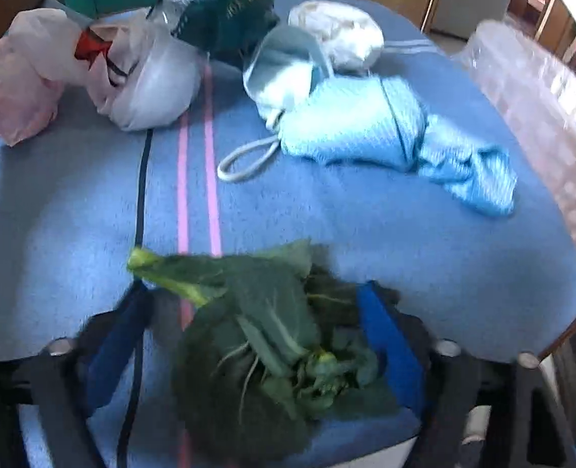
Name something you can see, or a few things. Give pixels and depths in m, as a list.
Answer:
- blue cloth [13,243]: 0.114 m

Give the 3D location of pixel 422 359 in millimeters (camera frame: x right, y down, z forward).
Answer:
(36, 33, 72)

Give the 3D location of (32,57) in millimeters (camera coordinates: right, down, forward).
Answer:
(-136, -93, 104)

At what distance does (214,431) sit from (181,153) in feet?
0.429

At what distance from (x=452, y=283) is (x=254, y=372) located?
96 mm

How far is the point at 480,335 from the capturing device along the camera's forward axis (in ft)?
0.385

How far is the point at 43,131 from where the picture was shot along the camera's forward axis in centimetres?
15.0

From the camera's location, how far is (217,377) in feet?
0.312

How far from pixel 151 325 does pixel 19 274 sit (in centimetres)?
7.6

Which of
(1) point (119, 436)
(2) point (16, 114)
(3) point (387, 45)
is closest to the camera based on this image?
(1) point (119, 436)

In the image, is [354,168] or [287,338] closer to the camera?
[287,338]

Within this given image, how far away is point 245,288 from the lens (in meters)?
0.104

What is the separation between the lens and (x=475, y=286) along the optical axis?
13.0 centimetres

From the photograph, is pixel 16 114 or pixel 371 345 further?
pixel 16 114

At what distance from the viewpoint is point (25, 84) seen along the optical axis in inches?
4.41

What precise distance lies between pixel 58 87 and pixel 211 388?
18.3 centimetres

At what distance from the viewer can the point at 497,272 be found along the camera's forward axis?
0.443 feet

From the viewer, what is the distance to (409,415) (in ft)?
0.323
